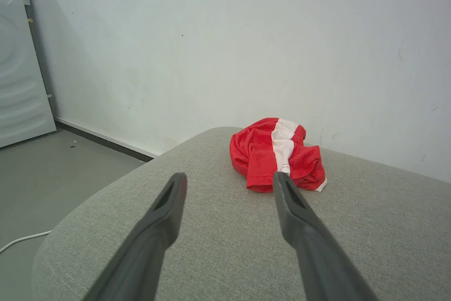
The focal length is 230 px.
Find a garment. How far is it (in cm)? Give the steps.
Pixel: (268, 150)
Endpoints: (230, 155), (319, 154)
Size in the image = sqrt((319 - 230)^2 + (155 - 154)^2) = 89 px
Real size: about 13.7 cm
Depth = focal length * real size / size in the image = 230 * 13.7 / 89 = 35.4 cm
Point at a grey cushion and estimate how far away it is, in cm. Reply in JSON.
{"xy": [430, 236], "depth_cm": 27.4}
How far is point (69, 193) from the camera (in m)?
0.911
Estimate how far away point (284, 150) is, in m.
0.353
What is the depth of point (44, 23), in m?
1.110
